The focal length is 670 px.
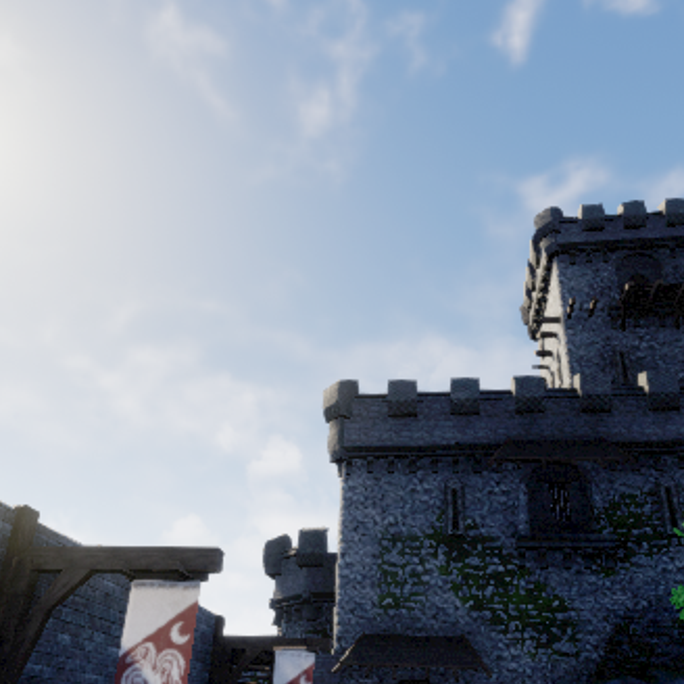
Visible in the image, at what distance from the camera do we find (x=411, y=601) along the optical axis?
2759cm

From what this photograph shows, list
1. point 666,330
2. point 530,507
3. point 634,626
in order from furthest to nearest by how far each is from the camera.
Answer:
point 666,330, point 530,507, point 634,626

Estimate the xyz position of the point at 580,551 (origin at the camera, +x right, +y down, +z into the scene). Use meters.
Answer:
(10.33, 9.14, 27.64)

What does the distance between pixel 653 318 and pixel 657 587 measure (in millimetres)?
18179

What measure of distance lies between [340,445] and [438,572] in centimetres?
747

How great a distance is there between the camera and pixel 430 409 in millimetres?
31890

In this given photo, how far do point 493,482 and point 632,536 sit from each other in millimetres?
6332

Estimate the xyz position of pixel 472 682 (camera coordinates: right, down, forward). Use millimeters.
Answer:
(5312, 13906, 25522)

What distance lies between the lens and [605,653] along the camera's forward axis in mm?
25351

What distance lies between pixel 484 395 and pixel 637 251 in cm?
1739

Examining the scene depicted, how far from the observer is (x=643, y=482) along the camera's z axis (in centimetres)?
2884

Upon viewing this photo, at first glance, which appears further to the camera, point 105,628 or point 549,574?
point 549,574

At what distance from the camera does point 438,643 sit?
26326 millimetres

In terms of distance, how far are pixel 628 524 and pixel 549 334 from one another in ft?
53.7

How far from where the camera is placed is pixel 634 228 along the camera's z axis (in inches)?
1671

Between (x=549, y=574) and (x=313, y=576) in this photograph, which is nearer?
(x=549, y=574)

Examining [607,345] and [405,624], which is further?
[607,345]

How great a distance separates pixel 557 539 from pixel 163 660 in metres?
22.2

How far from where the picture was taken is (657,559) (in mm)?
26976

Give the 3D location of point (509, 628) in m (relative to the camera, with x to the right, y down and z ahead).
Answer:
(7.02, 12.03, 26.41)

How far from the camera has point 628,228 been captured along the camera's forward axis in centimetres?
4249

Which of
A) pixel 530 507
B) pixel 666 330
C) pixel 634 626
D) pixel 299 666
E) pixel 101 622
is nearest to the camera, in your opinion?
pixel 101 622

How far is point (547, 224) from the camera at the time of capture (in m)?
43.4
